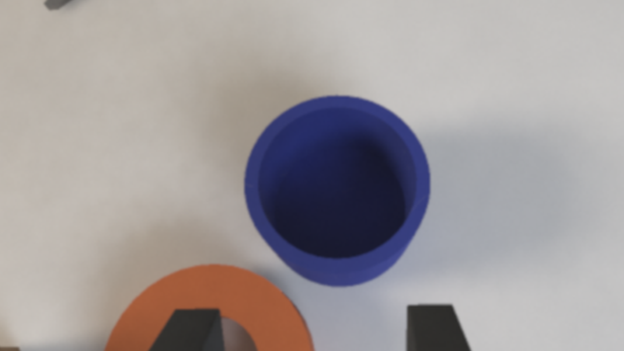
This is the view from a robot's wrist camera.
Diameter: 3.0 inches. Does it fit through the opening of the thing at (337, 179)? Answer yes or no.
No
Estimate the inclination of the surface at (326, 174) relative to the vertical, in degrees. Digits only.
90
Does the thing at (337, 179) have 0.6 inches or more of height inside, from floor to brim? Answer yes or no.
Yes
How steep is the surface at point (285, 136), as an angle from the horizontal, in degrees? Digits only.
89
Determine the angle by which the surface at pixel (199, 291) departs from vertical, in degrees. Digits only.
90
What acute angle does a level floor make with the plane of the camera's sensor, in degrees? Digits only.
19
